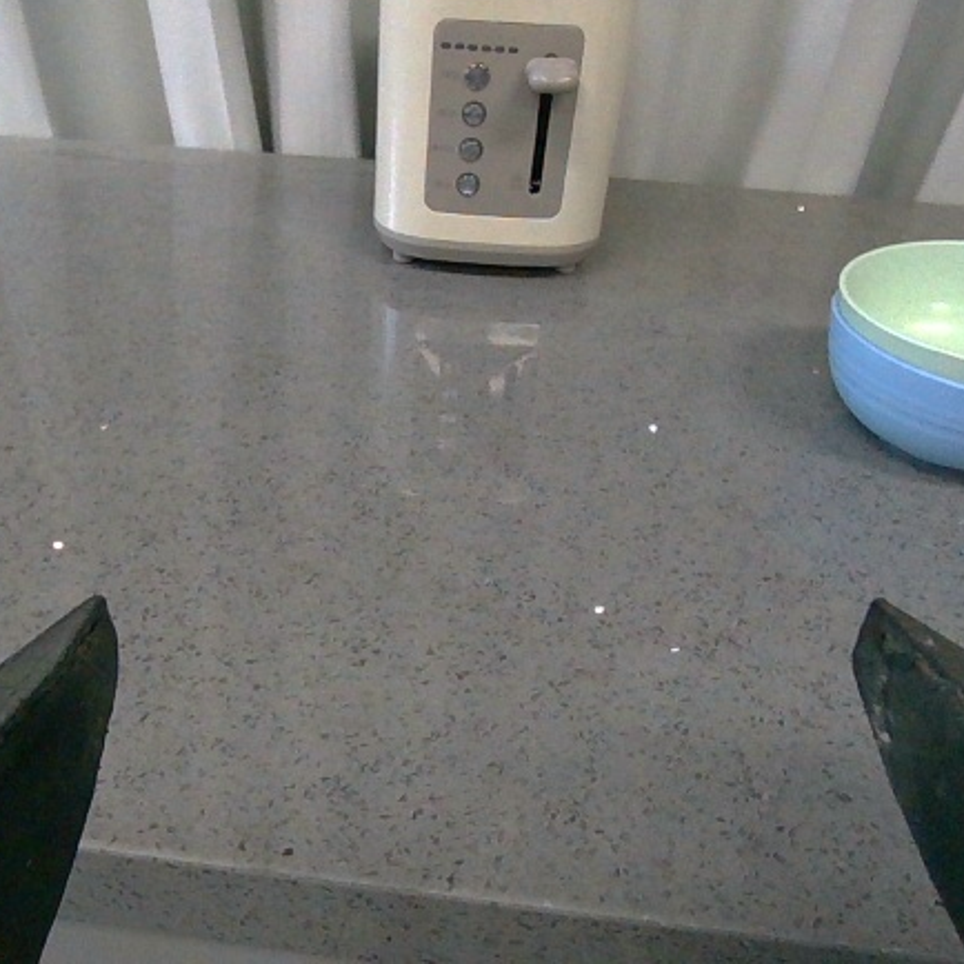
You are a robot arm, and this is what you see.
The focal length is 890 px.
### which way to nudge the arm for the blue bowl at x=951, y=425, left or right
Right.

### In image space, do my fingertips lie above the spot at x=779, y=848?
Yes.

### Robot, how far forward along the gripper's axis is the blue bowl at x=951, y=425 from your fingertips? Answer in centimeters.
24.2 centimeters.

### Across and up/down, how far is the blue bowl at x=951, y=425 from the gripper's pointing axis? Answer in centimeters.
Right by 22.3 centimeters, then down by 10.6 centimeters.

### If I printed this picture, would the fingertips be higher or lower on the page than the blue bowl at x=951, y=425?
Lower.

